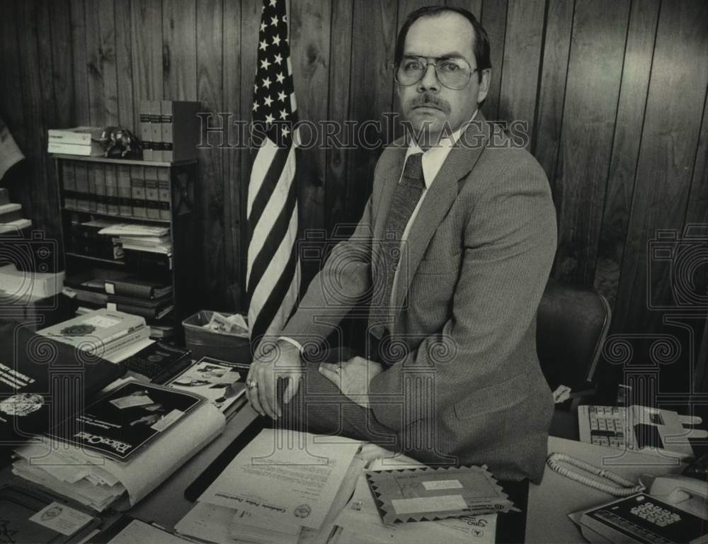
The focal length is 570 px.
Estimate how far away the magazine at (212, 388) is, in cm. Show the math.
Edge pixels: (166, 385), (246, 368)
Physical size ~ 21.1 cm
Size in pixels = sqrt((246 - 166)**2 + (385 - 368)**2) = 82 px
Depth = focal length * physical size / size in pixels = 570 * 21.1 / 82 = 146.7 cm
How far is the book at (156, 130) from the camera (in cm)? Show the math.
Edge pixels: (155, 100), (157, 161)
Physical size ~ 32.2 cm
Size in pixels = sqrt((157 - 155)**2 + (161 - 100)**2) = 61 px
Depth = focal length * physical size / size in pixels = 570 * 32.2 / 61 = 300.9 cm
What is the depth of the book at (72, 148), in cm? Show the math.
Edge pixels: (47, 149), (103, 150)
Physical size ~ 31.9 cm
Size in pixels = sqrt((103 - 47)**2 + (150 - 149)**2) = 56 px
Depth = focal length * physical size / size in pixels = 570 * 31.9 / 56 = 324.7 cm
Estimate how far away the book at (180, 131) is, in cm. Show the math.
Edge pixels: (179, 100), (179, 162)
Physical size ~ 33.3 cm
Size in pixels = 162 - 100 = 62 px
Depth = focal length * physical size / size in pixels = 570 * 33.3 / 62 = 306.1 cm
